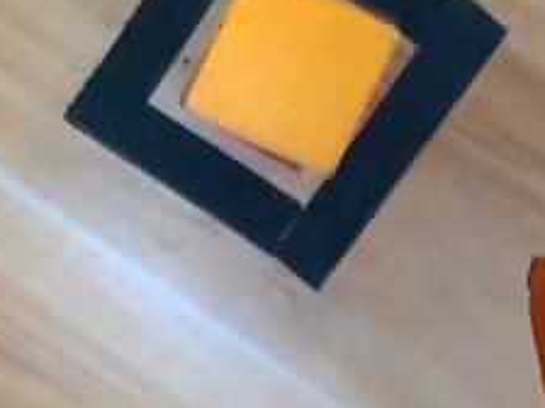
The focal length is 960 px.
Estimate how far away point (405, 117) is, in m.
0.305
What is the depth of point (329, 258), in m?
0.314
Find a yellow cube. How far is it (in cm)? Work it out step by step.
Location: (298, 61)
Edge pixels: (216, 32), (368, 108)
Size in pixels = √((368 - 216)² + (108 - 32)²) = 170 px
True size ≈ 4.0 cm
Distance from the camera = focal length × true size / size in pixels = 960 × 4.0 / 170 = 22.6 cm
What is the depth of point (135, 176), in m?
0.317
